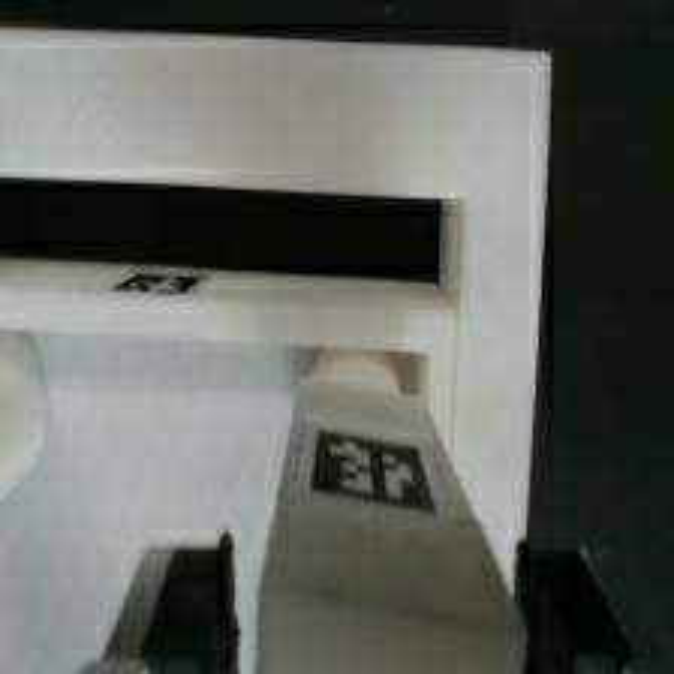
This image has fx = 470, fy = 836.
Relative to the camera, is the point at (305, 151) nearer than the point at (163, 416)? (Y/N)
Y
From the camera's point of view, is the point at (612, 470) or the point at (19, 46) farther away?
the point at (612, 470)
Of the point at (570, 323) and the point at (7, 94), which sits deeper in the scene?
the point at (570, 323)
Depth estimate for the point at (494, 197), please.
12.0 centimetres
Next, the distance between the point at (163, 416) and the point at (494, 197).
10.7 centimetres
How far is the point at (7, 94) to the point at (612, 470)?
18.4 centimetres
